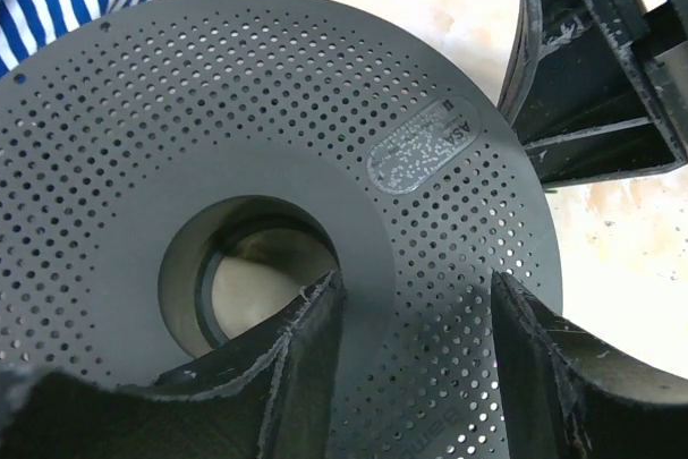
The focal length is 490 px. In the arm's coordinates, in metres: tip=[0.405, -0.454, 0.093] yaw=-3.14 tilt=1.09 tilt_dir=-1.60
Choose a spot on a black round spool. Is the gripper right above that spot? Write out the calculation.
Black round spool: pixel (227, 94)
Where the gripper would land: (415, 287)
Gap right in the image ≈ -0.062 m
Gap up in the image ≈ 0.060 m
Image right, in the arm's axes = (cos(yaw), sin(yaw)) = (cos(-3.14), sin(-3.14)) = (-1.000, -0.002)
Image up, in the arm's axes = (-sin(yaw), cos(yaw)) = (0.002, -1.000)
Move = gap right × image right + gap up × image up = -0.062 × (-1.000, -0.002) + 0.060 × (0.002, -1.000) = (0.062, -0.060) m
New position = tip + move = (0.405, -0.454) + (0.062, -0.060) = (0.467, -0.514) m
Length of the move = √(0.062² + (-0.060)²) = 0.086 m
Lined up (within 0.02 m)? 0.086 ≥ 0.02, so no
